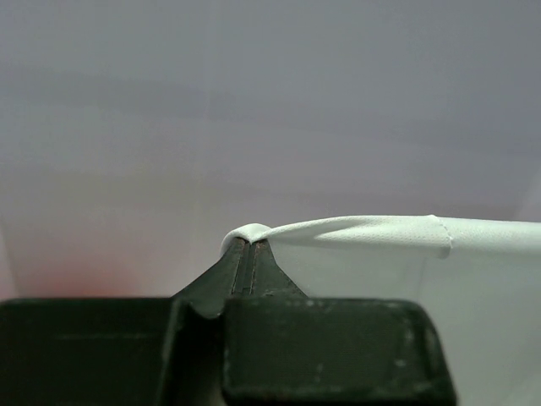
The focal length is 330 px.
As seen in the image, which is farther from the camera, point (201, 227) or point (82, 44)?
point (201, 227)

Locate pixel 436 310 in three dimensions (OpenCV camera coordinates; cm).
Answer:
(11.3, 6.9, 21.6)

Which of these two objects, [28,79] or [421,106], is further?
[421,106]

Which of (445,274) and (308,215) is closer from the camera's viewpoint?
(445,274)

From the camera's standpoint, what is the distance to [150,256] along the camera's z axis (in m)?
0.745

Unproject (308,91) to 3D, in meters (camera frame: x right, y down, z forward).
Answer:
(0.085, -0.216, 0.625)

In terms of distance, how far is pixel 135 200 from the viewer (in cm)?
67.5

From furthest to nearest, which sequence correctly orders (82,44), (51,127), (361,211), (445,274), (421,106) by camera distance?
(361,211), (421,106), (51,127), (82,44), (445,274)

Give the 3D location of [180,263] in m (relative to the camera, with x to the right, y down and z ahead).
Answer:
(-0.193, 0.132, 0.768)

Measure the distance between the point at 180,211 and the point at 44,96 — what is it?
1.028ft

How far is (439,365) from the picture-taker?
31mm

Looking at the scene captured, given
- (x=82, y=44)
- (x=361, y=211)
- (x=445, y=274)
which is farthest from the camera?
(x=361, y=211)

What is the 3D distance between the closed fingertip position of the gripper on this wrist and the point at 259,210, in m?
0.584

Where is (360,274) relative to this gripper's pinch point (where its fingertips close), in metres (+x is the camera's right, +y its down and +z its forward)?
(0.065, 0.025, 0.054)

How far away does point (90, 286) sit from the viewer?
756 millimetres

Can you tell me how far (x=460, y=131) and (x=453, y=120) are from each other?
0.035 meters

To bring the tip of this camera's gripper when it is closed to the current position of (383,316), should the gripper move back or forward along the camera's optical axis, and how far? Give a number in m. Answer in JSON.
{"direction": "back", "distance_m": 0.116}

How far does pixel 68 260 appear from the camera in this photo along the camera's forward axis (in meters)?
0.714

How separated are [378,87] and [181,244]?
20.64 inches

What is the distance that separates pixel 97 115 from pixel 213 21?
0.849 ft

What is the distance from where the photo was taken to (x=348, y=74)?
0.620m

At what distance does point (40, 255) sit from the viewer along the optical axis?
2.288ft

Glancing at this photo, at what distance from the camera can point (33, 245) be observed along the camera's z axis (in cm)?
68.3

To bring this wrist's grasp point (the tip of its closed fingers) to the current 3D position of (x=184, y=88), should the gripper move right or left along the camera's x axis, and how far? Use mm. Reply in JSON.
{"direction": "left", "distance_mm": 135}

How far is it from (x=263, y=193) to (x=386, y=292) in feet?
1.699

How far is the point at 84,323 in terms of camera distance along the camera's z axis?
1.31 inches

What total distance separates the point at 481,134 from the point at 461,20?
252mm
